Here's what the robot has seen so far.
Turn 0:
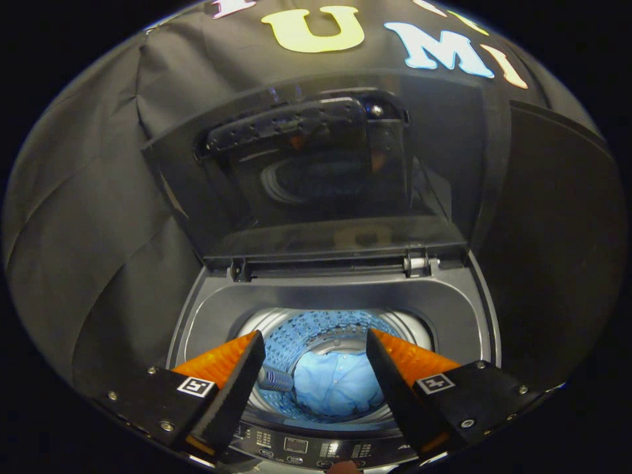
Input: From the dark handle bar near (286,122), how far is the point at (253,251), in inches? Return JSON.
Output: {"value_in": 7.7}
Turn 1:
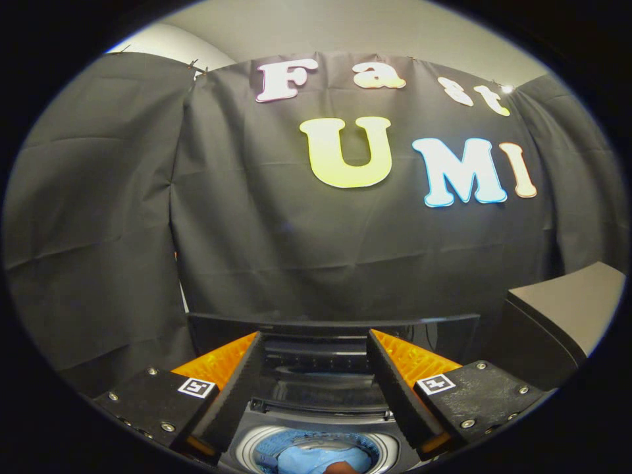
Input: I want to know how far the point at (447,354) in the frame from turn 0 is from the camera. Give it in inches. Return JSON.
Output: {"value_in": 7.8}
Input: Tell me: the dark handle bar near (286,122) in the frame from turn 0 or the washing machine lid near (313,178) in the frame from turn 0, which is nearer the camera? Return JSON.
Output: {"value": "dark handle bar"}
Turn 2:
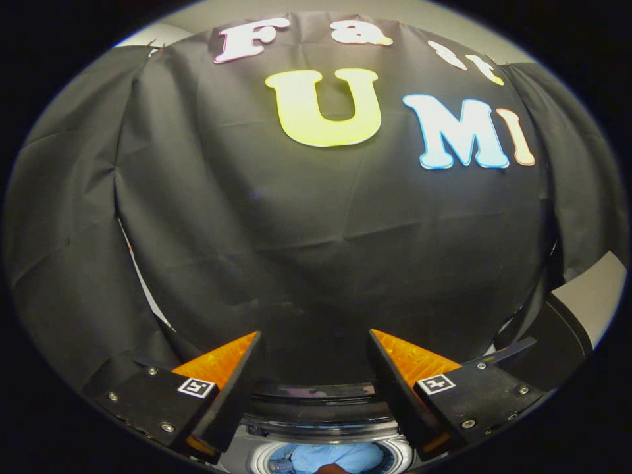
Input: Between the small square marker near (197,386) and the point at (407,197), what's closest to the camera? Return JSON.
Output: {"value": "small square marker near (197,386)"}
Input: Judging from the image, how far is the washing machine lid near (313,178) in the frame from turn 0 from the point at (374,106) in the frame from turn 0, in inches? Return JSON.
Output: {"value_in": 4.0}
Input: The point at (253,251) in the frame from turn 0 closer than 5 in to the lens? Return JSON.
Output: {"value": false}
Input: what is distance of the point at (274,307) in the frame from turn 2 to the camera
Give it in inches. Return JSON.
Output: {"value_in": 23.7}
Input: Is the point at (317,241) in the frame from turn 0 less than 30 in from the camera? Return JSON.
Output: {"value": true}
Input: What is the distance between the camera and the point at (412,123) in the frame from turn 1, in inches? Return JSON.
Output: {"value_in": 26.0}
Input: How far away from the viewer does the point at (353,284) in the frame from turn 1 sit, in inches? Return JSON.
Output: {"value_in": 27.2}
